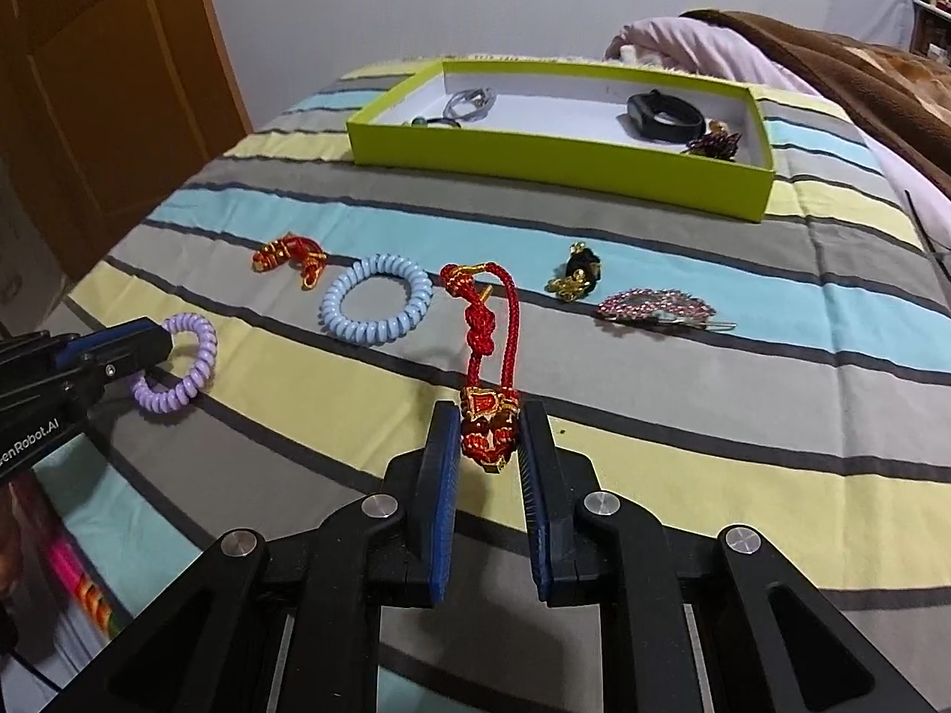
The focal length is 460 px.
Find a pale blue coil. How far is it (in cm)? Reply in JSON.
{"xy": [360, 333], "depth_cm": 19.7}
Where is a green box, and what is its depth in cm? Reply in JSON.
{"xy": [523, 140], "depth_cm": 25.6}
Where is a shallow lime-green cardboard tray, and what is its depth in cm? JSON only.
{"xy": [706, 184], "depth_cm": 22.7}
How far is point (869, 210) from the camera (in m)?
0.222
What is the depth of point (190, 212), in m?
0.317
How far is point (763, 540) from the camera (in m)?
0.060
